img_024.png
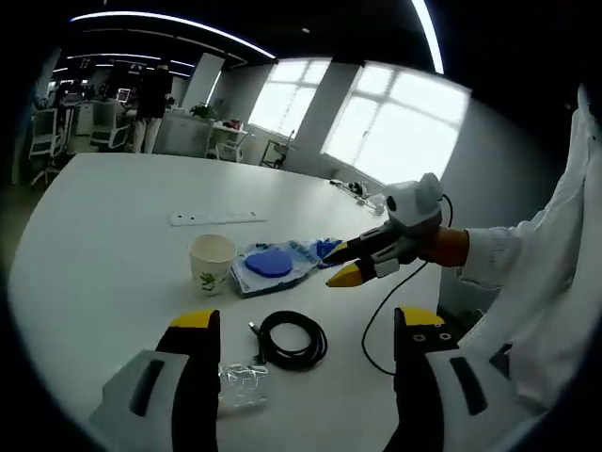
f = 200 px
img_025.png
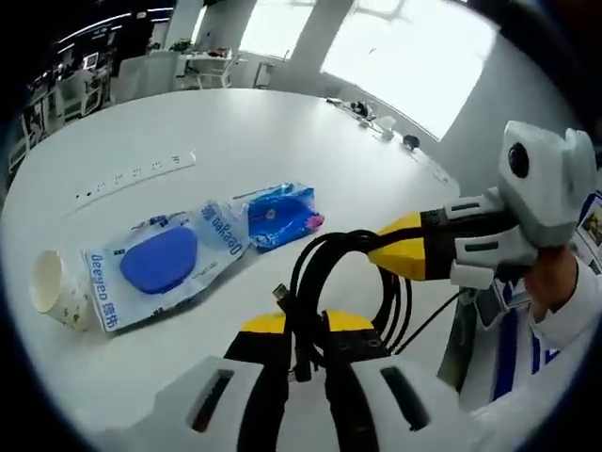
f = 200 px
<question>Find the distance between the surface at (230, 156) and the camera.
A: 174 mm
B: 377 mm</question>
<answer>B</answer>
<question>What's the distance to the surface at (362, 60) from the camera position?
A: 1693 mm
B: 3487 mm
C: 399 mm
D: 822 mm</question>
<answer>A</answer>
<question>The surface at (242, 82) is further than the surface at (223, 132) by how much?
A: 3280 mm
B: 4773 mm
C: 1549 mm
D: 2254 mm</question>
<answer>D</answer>
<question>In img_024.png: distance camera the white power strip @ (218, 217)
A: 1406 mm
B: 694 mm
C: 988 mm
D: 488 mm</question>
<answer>D</answer>
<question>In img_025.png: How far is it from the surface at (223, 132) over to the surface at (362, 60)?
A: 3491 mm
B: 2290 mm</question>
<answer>B</answer>
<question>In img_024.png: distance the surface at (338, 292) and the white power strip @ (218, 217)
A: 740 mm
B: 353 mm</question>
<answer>B</answer>
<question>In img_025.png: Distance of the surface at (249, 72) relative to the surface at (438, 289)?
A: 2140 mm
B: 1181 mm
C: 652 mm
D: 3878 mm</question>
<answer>D</answer>
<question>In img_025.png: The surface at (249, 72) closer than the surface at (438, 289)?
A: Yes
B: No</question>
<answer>B</answer>
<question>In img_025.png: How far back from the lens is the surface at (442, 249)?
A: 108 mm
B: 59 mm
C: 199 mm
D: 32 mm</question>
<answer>A</answer>
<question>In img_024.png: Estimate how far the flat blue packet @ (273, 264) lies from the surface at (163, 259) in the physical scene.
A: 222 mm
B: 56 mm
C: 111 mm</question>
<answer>A</answer>
